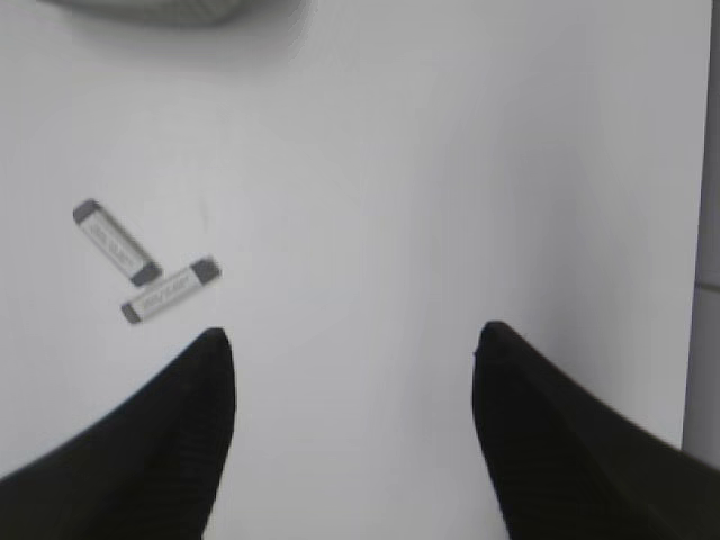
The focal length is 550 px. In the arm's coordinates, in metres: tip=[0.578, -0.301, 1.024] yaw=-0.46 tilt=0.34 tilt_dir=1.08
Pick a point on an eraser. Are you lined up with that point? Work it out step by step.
Eraser: pixel (96, 222)
Going straight down, the gripper lands at: (346, 256)
Offset right in the image: about -0.152 m
Offset up in the image: about 0.023 m
Image right, in the arm's axes = (cos(yaw), sin(yaw)) = (cos(-0.46), sin(-0.46)) = (0.896, -0.444)
Image up, in the arm's axes = (-sin(yaw), cos(yaw)) = (0.444, 0.896)
Move = offset right * image right + offset up * image up = -0.152 * (0.896, -0.444) + 0.023 * (0.444, 0.896) = (-0.126, 0.088) m
Target = tip + move = (0.578, -0.301) + (-0.126, 0.088) = (0.452, -0.213) m
Distance to move = sqrt((-0.126)^2 + 0.088^2) = 0.154 m
Lined up (within 0.02 m)? 0.154 >= 0.02, so no
